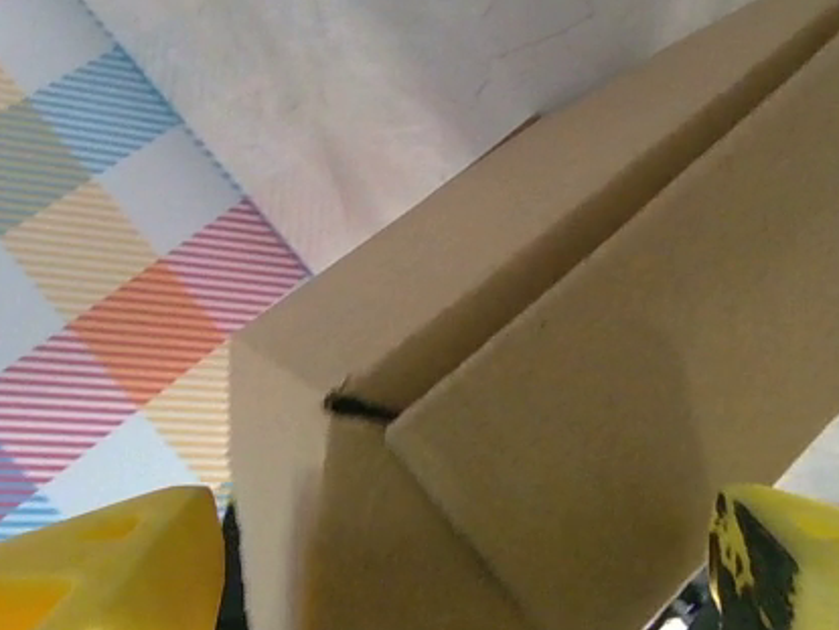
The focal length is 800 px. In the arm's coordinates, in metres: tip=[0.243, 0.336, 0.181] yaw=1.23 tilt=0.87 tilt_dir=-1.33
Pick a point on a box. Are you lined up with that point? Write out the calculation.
Box: at (493, 416)
Where the gripper would land if it went straight down: (463, 525)
Offset right in the picture ≈ -0.004 m
Offset up in the picture ≈ 0.011 m
Picture right, in the arm's axes = (cos(yaw), sin(yaw)) = (cos(1.23), sin(1.23)) = (0.334, 0.942)
Picture up, in the arm's axes = (-sin(yaw), cos(yaw)) = (-0.942, 0.334)
Move = offset right × picture right + offset up × picture up = -0.004 × (0.334, 0.942) + 0.011 × (-0.942, 0.334) = (-0.012, 0.000) m
Target = tip + move = (0.243, 0.336) + (-0.012, 0.000) = (0.231, 0.336) m
Length of the move = √((-0.012)² + 0.000²) = 0.012 m
Lined up (within 0.02 m)? 0.012 < 0.02, so yes
